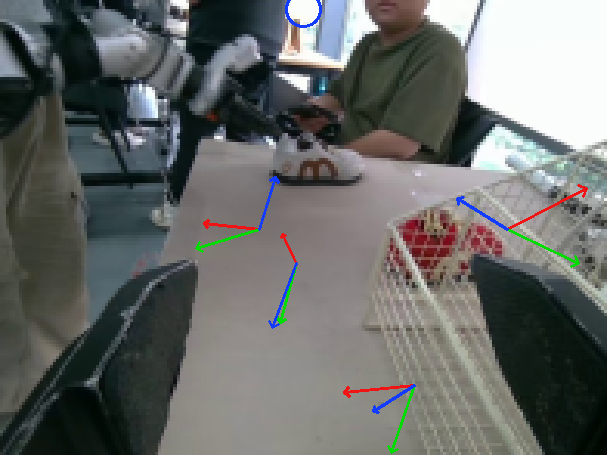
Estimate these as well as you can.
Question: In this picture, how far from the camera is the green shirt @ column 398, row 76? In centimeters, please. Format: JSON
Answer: {"estimate_cm": 94.8}

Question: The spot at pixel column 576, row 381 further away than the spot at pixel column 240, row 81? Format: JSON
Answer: {"estimate": false}

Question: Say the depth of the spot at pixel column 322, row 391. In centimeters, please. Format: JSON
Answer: {"estimate_cm": 27.5}

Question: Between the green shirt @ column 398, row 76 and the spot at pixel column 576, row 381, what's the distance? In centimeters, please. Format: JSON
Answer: {"estimate_cm": 100.0}

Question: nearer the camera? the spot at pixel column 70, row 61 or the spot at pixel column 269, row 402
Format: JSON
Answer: {"estimate": "spot at pixel column 269, row 402"}

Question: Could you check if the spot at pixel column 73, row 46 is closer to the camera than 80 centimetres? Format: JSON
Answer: {"estimate": true}

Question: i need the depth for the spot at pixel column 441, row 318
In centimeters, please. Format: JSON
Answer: {"estimate_cm": 22.5}

